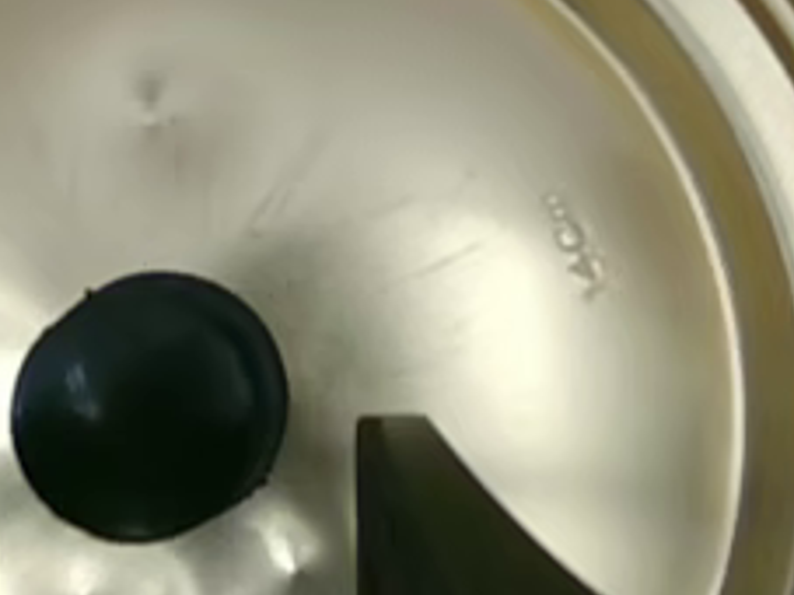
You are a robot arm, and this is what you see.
Suppose the wrist-camera picture is spun 180 degrees. Of the black knob or the lid, which ends up closer to the image's top?
the black knob

Turn the image a quarter turn counterclockwise. Which of the lid or the black knob would then be further right?
the black knob

Would a small pan to the left move the lid closer to the edge of the picture?
no

